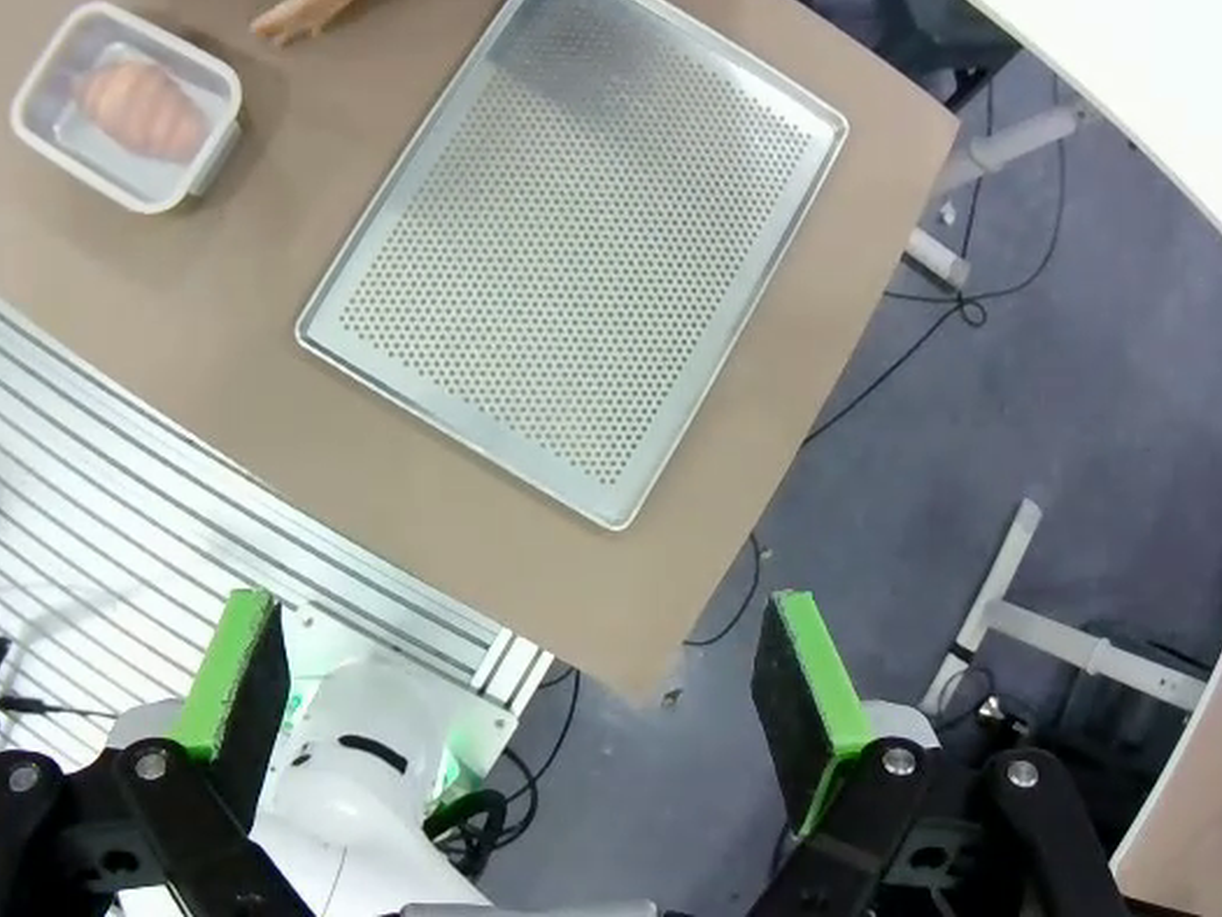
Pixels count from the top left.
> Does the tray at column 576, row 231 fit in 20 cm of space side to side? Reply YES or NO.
NO.
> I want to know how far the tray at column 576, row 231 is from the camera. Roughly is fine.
I'd estimate 67 cm.
